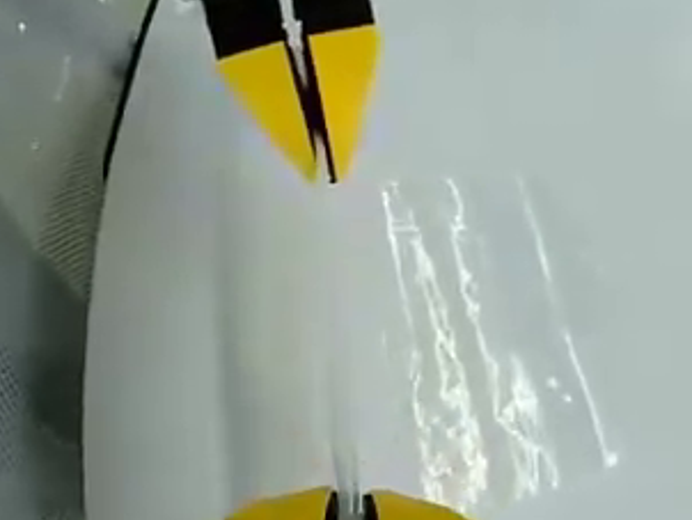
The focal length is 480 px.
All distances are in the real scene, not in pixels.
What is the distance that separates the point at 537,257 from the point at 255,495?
0.185m

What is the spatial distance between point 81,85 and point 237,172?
133 millimetres

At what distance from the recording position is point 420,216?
0.834 feet

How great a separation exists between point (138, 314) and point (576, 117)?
31.1 centimetres

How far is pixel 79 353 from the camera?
0.209 m

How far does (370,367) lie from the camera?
0.212 metres

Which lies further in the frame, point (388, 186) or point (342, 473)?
point (388, 186)

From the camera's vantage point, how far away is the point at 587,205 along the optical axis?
274 millimetres

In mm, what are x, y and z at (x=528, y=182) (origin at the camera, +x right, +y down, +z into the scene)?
(110, -47, 276)

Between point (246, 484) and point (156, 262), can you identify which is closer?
point (246, 484)

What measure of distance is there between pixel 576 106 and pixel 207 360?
305mm

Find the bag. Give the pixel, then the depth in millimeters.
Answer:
[470,335], 224 millimeters

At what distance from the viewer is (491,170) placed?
0.276 meters

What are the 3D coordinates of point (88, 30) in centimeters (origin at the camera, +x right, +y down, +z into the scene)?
(-18.3, -16.3, 28.2)

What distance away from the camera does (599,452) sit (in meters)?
0.200

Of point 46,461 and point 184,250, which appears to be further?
point 184,250

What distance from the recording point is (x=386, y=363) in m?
0.214

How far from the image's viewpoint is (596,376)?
0.219m
